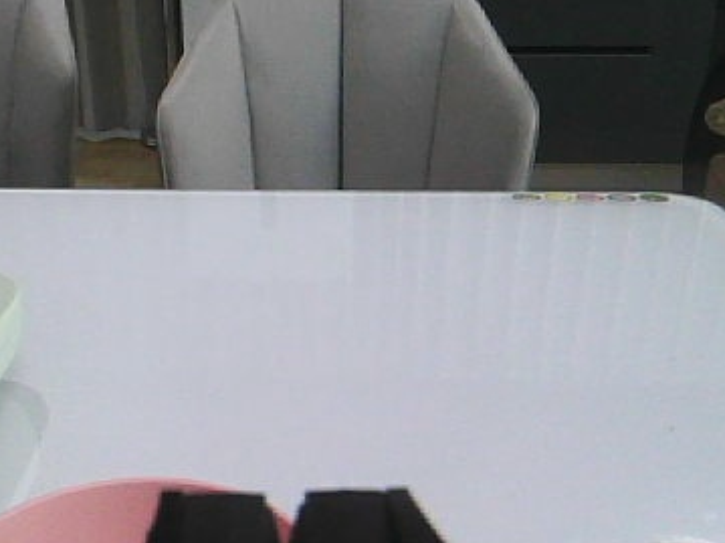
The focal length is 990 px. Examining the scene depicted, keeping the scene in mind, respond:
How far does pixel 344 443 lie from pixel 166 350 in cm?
15.7

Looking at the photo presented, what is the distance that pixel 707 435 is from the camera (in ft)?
1.84

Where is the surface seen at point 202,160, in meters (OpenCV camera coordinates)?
(-0.207, -0.144, 1.279)

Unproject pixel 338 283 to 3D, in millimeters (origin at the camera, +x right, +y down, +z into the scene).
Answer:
(-18, 9, 757)

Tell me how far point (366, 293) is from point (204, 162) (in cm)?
60.4

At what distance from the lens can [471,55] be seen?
4.290ft

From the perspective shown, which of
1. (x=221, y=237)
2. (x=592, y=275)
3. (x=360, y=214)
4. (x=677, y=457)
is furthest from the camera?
(x=360, y=214)

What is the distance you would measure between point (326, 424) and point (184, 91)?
2.663 ft

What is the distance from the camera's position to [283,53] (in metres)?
1.36

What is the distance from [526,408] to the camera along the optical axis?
0.58m

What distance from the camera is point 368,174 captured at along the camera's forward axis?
4.516 feet

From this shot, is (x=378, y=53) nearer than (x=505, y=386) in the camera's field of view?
No

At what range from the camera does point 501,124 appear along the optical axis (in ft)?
4.17

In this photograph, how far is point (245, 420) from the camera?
547 millimetres

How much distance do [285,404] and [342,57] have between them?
0.90m

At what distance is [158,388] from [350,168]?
2.764 feet

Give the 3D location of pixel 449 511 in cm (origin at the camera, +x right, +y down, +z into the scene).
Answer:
(4.1, 11.4, 47.4)

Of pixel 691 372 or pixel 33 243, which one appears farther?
pixel 33 243

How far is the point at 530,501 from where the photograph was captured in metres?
0.49

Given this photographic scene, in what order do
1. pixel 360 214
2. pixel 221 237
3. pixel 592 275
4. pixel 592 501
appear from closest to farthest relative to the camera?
1. pixel 592 501
2. pixel 592 275
3. pixel 221 237
4. pixel 360 214

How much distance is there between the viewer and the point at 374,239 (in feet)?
2.81

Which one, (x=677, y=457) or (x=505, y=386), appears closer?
(x=677, y=457)

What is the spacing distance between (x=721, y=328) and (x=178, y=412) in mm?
378
